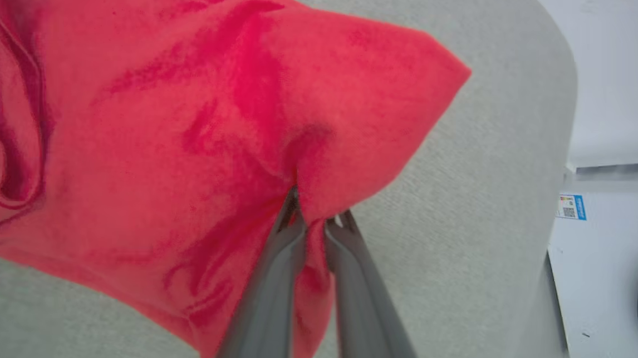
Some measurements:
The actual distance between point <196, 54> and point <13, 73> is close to 3.1 inches.
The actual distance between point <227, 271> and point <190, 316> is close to 1.4 inches.
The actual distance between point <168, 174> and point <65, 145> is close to 1.8 inches.
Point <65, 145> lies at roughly 4.8 inches from the camera.
